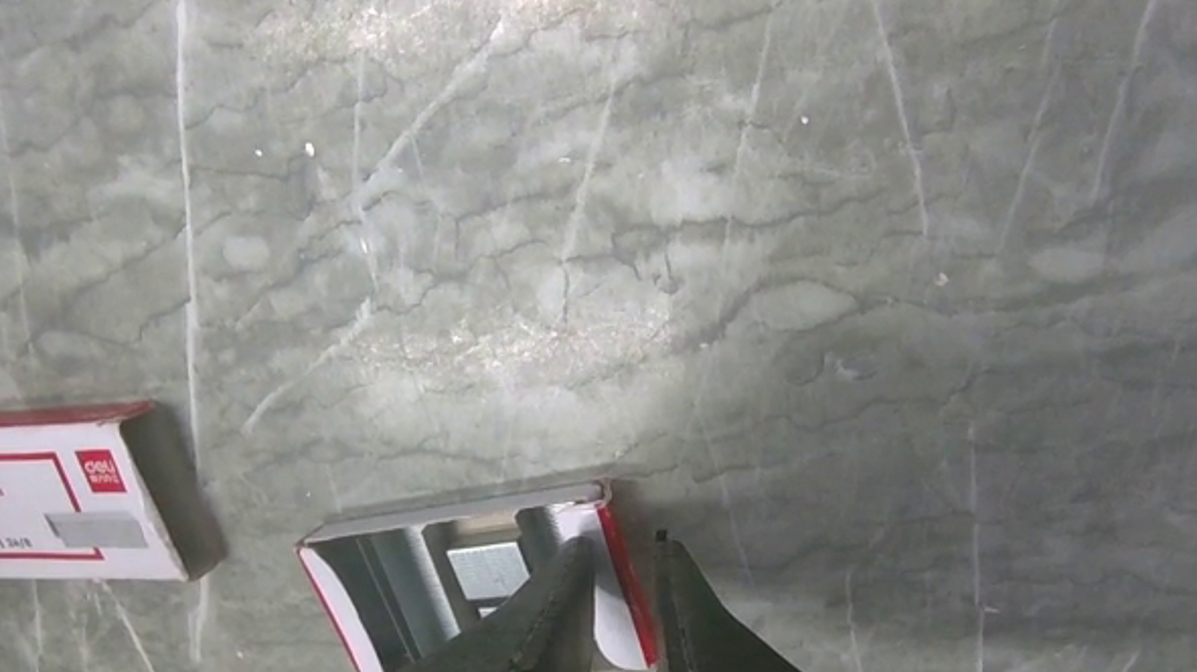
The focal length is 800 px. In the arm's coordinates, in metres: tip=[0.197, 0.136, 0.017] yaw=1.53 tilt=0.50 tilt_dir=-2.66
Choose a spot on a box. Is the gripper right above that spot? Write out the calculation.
Box: pixel (94, 490)
Going straight down, the gripper lands at: (622, 554)
Offset right in the picture: about -0.117 m
Offset up in the picture: about 0.002 m
Picture right, in the arm's axes = (cos(yaw), sin(yaw)) = (cos(1.53), sin(1.53)) = (0.041, 0.999)
Picture up, in the arm's axes = (-sin(yaw), cos(yaw)) = (-0.999, 0.041)
Move = offset right * picture right + offset up * picture up = -0.117 * (0.041, 0.999) + 0.002 * (-0.999, 0.041) = (-0.007, -0.117) m
New position = tip + move = (0.197, 0.136) + (-0.007, -0.117) = (0.190, 0.019) m
Length of the move = sqrt((-0.007)^2 + (-0.117)^2) = 0.117 m
Lined up (within 0.02 m)? 0.117 >= 0.02, so no
